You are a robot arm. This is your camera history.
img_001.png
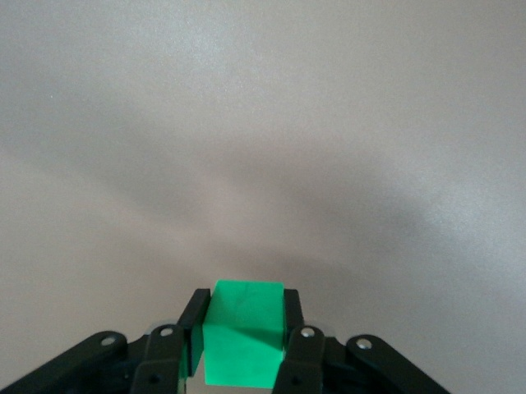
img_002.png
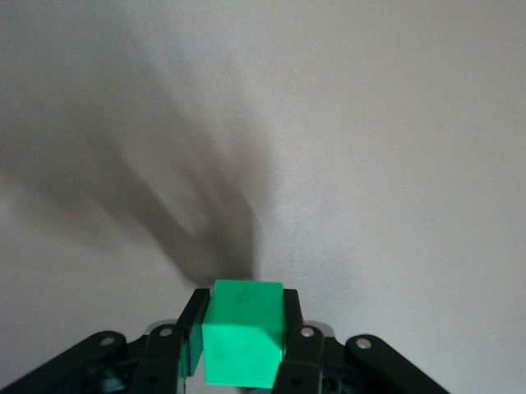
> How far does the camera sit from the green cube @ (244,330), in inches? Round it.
5
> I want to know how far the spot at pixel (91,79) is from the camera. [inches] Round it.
6
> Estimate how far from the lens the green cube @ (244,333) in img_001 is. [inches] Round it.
5
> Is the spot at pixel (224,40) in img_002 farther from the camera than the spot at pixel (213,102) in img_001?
No
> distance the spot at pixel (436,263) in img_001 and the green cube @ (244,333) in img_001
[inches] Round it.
7
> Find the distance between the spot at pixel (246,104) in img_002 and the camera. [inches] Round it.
6
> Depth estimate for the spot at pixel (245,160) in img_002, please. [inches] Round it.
7
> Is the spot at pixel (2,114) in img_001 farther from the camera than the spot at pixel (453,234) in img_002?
Yes
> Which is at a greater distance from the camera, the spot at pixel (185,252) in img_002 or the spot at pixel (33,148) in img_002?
spot at pixel (185,252) in img_002
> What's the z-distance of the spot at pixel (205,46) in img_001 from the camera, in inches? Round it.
9
